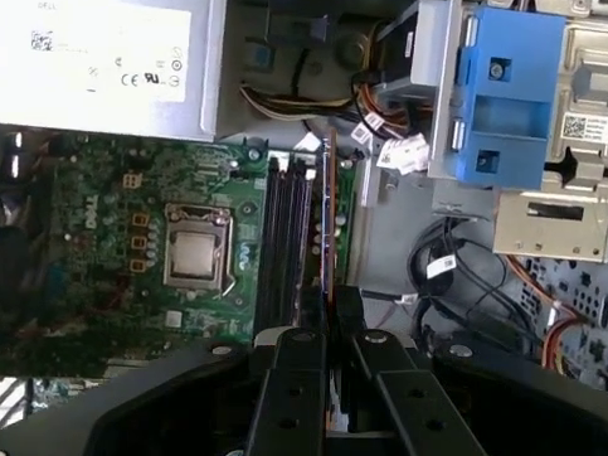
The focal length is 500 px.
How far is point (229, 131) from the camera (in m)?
0.313
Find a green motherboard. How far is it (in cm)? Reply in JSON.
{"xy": [154, 237], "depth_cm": 38.6}
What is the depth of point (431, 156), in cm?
24.0
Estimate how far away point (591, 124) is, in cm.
24.2
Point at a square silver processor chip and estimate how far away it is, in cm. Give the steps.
Position in the image: (198, 231)
Opposite edges: (197, 287), (199, 207)
Span in the image = sqrt((199 - 197)^2 + (287 - 207)^2) = 80 px
True span: about 6.4 cm
Depth = focal length * true span / span in the image = 500 * 6.4 / 80 = 40.0 cm
